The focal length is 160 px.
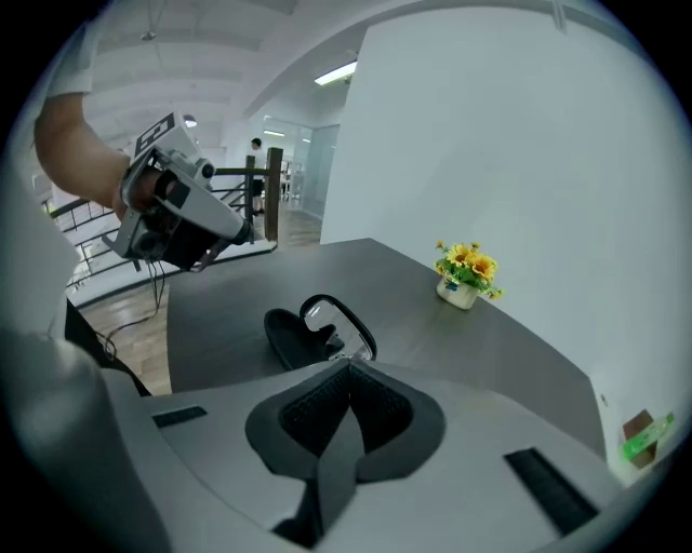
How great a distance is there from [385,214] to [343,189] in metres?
0.30

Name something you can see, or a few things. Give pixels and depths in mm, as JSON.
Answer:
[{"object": "case", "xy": [314, 335], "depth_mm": 250}]

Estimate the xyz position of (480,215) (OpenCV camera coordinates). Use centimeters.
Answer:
(43.9, -20.7, 44.4)

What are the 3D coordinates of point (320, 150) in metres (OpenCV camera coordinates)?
(-0.661, -2.900, 3.172)

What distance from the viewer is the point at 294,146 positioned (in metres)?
3.28

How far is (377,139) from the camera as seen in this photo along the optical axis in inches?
24.09

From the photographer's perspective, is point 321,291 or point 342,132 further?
point 342,132

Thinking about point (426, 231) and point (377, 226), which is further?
point (377, 226)

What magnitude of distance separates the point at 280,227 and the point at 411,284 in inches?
114.27

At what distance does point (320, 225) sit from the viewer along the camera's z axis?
10.933 feet

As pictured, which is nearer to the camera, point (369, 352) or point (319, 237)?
point (369, 352)

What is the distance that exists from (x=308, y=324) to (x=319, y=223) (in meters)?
3.46

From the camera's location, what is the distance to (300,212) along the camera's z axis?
394.9cm

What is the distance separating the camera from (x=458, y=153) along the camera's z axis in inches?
16.74

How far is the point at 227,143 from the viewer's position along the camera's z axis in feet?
9.62

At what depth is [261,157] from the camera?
7.735 feet

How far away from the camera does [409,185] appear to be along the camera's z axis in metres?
0.59

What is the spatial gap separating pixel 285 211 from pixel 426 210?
4001 millimetres
